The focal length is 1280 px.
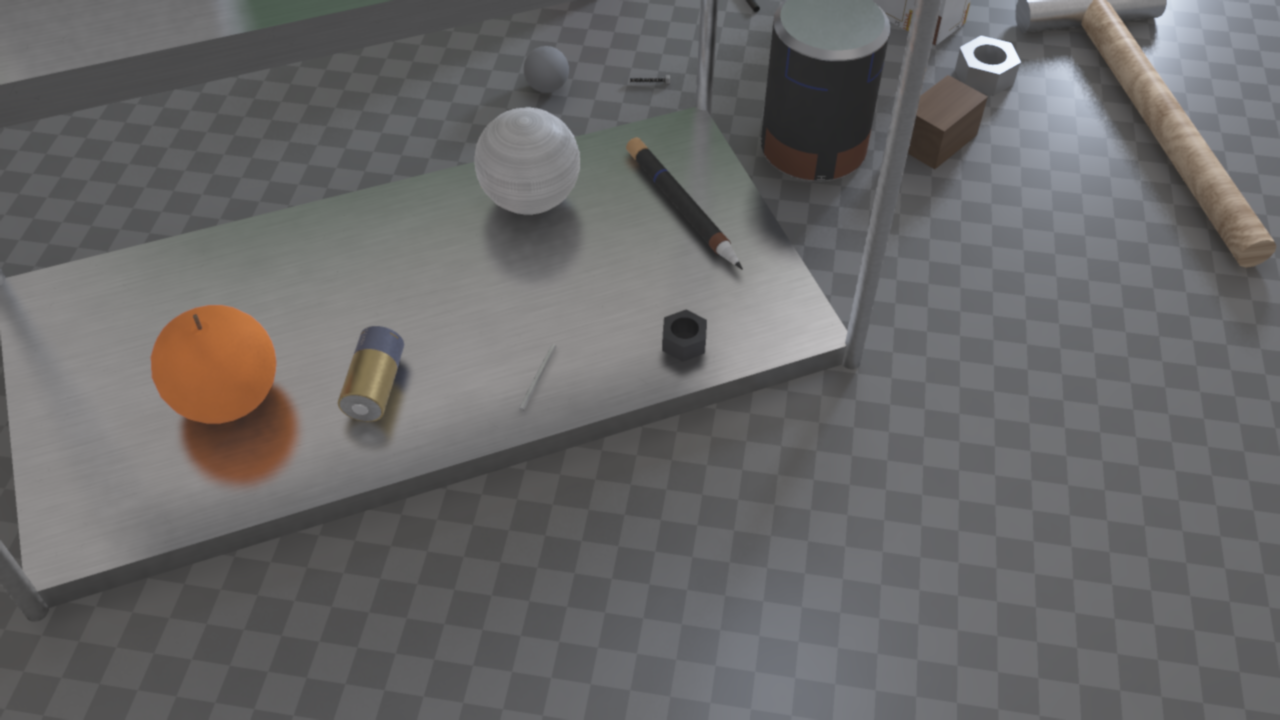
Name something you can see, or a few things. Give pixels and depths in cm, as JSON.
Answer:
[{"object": "ball", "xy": [546, 69], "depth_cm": 91.0}]

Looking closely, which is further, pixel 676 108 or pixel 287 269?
pixel 676 108

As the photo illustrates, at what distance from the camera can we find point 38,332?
0.765 m

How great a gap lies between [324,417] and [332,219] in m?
0.160

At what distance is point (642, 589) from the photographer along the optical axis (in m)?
0.679

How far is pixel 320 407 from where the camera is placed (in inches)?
28.79

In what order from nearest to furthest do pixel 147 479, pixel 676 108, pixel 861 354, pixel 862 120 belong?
pixel 147 479
pixel 861 354
pixel 862 120
pixel 676 108

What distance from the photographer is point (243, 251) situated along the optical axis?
808 mm

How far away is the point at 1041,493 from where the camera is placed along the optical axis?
2.359 ft

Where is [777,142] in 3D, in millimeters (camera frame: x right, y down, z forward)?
(93, -146, 863)

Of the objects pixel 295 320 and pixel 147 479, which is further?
pixel 295 320

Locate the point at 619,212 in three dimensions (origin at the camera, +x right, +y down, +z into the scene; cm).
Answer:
(-1.3, -9.6, 83.2)

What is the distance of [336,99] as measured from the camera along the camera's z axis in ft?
3.047

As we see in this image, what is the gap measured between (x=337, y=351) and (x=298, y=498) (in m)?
0.103

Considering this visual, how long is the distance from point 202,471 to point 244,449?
0.025 m

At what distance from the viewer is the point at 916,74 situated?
0.602 m

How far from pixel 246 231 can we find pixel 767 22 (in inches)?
16.85

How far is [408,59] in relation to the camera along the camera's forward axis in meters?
0.958
